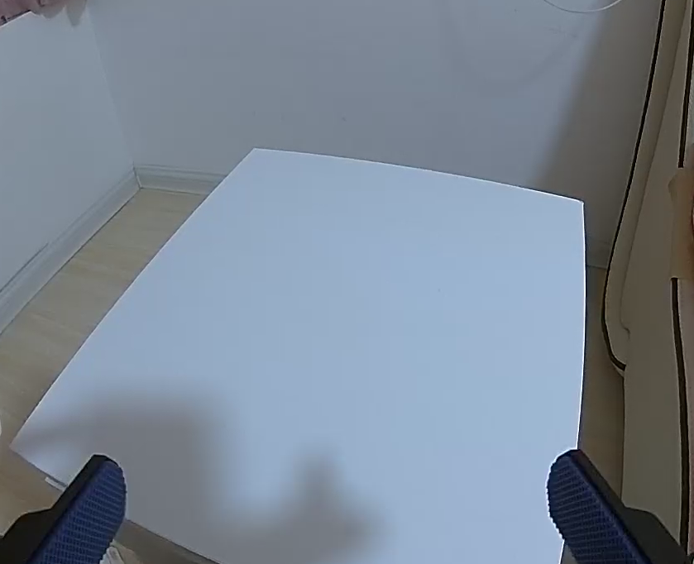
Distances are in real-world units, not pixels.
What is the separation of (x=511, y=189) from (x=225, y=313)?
28.8 centimetres

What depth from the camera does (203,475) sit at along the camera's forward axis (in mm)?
270

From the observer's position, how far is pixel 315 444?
0.284 metres

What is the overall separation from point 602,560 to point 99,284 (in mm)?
1265

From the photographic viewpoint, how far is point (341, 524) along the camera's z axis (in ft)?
0.809

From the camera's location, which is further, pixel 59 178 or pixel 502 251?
pixel 59 178

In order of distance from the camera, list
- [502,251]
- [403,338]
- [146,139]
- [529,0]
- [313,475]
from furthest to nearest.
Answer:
[146,139]
[529,0]
[502,251]
[403,338]
[313,475]

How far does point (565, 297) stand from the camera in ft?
1.182

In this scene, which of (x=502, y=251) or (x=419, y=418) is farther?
(x=502, y=251)

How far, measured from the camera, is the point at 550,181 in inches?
39.88

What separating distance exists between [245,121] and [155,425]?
1013 mm

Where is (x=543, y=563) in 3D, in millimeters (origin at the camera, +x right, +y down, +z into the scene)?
(104, 144, 221)

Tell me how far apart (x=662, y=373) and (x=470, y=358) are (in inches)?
15.82

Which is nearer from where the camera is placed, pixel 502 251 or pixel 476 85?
pixel 502 251

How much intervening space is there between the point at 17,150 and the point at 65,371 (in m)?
0.983

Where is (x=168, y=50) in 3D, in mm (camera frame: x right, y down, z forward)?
(-430, -572, 1103)

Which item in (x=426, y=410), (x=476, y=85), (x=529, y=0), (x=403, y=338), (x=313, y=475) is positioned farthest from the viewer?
(x=476, y=85)

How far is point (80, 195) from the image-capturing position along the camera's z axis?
124.5 cm

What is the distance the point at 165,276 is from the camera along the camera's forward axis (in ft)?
1.303

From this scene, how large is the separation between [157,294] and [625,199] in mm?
863

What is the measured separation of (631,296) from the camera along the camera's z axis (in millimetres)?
812

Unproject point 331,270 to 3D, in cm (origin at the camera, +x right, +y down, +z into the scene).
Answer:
(-1.2, -0.9, 39.1)

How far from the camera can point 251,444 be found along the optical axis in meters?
0.284
